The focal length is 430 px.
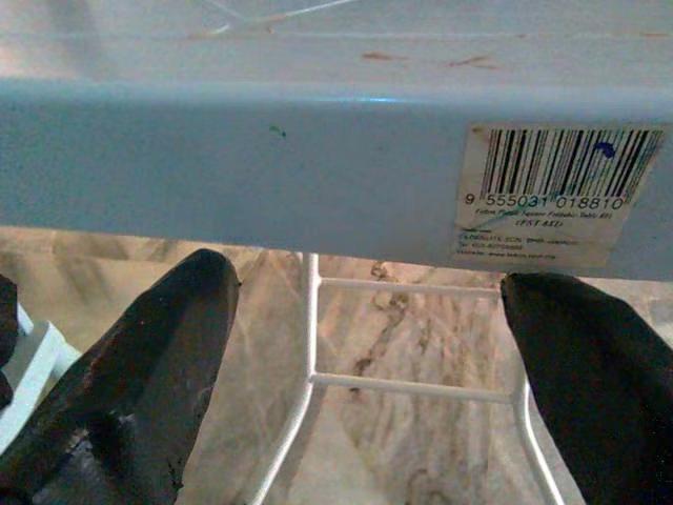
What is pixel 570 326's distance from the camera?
7.5 centimetres

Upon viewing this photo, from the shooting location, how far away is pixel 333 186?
8.1 cm

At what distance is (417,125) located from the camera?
0.068 metres

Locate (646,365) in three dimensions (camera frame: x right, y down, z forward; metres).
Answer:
(0.045, 0.017, 0.061)

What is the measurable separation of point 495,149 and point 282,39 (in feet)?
0.181

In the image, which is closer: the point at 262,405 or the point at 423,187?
the point at 423,187

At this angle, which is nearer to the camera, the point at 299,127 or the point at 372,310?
the point at 299,127

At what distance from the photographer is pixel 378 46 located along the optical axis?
0.281 feet

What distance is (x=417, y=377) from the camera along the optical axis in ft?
2.728

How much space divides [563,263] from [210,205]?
0.237ft

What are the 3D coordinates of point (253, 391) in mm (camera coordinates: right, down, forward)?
(-162, 279, 826)

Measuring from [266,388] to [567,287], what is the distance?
815mm

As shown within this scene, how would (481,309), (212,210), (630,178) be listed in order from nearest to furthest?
(630,178)
(212,210)
(481,309)

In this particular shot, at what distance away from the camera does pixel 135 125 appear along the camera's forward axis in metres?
0.079

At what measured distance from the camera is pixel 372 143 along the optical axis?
72 millimetres

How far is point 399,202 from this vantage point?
7.9 cm

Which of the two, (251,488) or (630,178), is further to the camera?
(251,488)

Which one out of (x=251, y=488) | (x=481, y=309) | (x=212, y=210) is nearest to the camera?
(x=212, y=210)

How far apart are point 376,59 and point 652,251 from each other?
0.062 m

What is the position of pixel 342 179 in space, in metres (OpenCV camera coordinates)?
(0.001, -0.013, 0.079)

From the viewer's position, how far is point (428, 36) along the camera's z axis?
0.294 feet

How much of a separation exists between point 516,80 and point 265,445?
79.4 centimetres
